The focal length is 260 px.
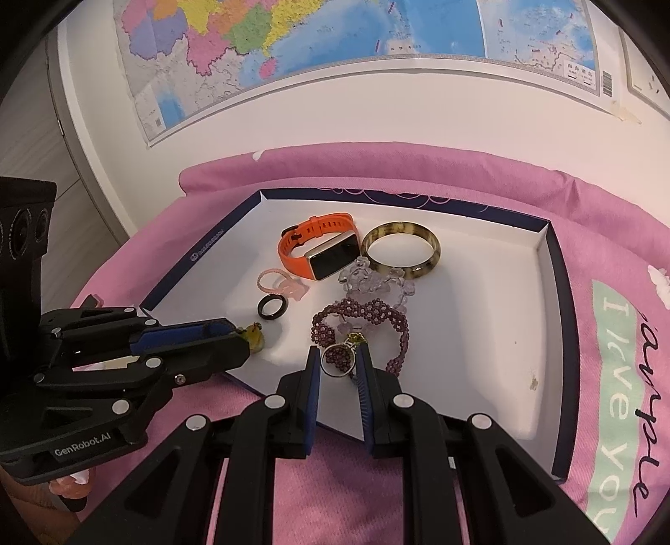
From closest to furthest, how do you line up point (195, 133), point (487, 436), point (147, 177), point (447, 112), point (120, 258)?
point (487, 436) → point (447, 112) → point (120, 258) → point (195, 133) → point (147, 177)

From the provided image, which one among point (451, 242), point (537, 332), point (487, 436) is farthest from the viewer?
point (451, 242)

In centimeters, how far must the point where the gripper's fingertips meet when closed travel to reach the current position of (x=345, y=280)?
5.4

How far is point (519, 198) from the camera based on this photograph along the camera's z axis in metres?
0.211

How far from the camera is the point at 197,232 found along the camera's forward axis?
29.1cm

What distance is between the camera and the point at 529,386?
10.5 cm

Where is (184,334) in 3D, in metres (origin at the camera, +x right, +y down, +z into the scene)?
(-0.079, 0.023, 0.116)

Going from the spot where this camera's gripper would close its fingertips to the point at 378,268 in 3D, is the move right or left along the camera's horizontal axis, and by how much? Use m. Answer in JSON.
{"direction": "right", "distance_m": 0.026}

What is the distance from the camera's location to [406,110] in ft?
0.757

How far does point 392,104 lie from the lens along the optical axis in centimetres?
23.2

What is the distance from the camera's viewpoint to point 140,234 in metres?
0.366

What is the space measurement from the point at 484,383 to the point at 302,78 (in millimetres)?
369

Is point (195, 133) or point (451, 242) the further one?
point (195, 133)

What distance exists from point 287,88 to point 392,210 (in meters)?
0.240

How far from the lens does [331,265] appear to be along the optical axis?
0.611 feet

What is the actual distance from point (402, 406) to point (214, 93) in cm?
49.3

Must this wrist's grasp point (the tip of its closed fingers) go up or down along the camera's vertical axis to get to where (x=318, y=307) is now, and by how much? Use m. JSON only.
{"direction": "up", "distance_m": 0.025}

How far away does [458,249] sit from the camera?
18.3 centimetres

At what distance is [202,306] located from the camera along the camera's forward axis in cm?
19.6

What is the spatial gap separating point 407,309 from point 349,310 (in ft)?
0.126

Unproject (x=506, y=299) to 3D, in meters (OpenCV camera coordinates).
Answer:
(0.114, 0.006, 0.145)

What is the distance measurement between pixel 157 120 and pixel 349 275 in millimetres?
637

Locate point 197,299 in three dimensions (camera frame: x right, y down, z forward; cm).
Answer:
(-12.2, 0.8, 20.3)

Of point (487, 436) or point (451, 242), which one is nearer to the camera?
point (487, 436)

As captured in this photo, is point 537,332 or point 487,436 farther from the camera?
point 537,332

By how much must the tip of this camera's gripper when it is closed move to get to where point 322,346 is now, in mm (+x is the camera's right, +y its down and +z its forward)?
(-10, -3, 22)

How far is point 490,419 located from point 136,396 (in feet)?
0.399
